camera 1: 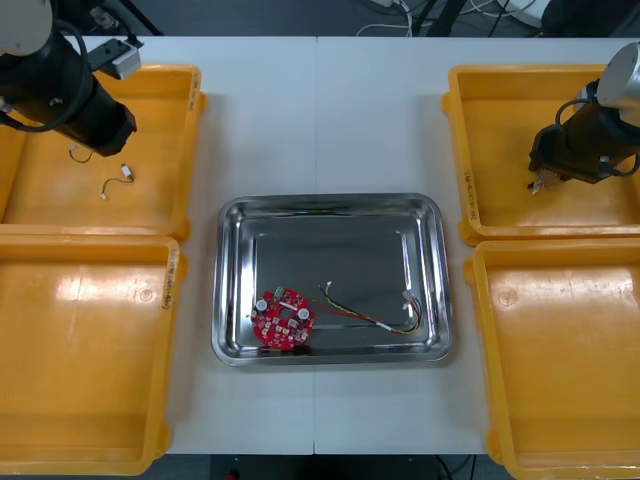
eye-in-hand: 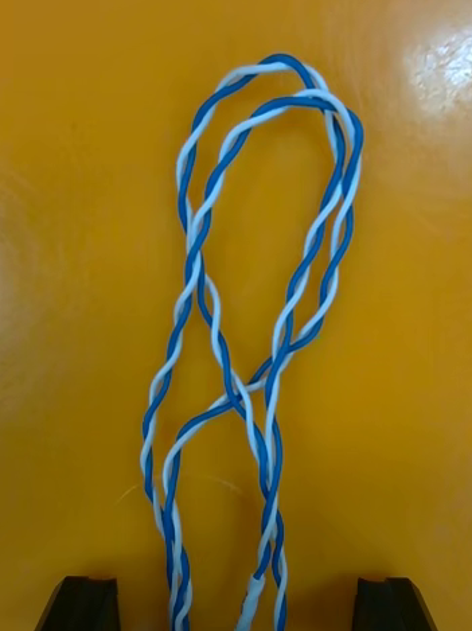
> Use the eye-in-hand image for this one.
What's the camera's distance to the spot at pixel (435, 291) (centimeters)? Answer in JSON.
{"result_cm": 9}
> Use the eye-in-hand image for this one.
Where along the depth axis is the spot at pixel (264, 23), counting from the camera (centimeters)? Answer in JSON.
{"result_cm": 8}
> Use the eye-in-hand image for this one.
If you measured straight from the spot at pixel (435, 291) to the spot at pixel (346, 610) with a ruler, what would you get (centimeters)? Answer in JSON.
{"result_cm": 6}
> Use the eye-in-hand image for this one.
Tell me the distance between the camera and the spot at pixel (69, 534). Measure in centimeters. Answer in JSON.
{"result_cm": 10}
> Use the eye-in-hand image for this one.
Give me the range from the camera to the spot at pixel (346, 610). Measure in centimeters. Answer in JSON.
{"result_cm": 10}
